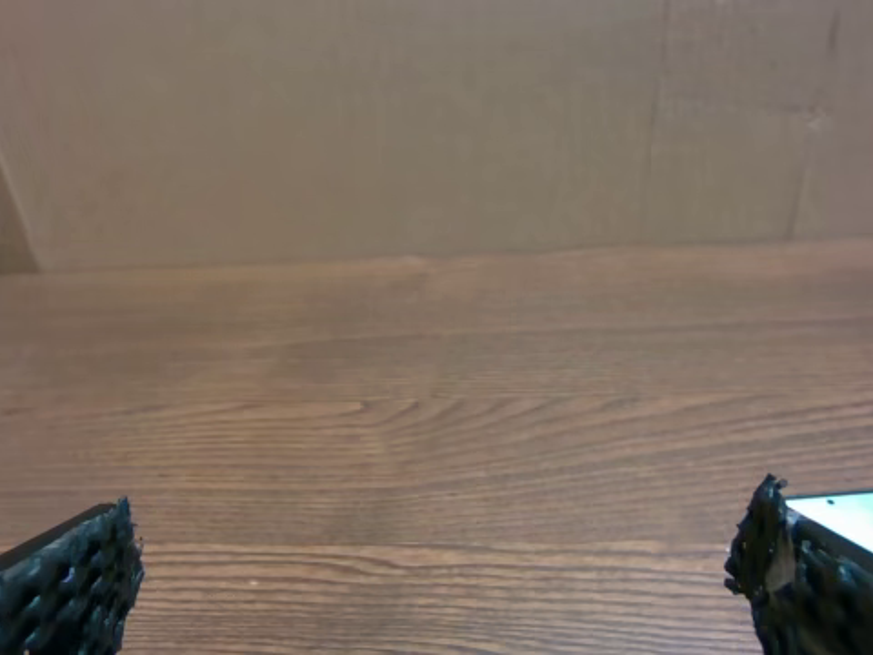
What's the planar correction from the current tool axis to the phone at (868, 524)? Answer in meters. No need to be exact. 0.21m right, 0.13m down
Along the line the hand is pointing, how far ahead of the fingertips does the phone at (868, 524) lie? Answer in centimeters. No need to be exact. about 14cm
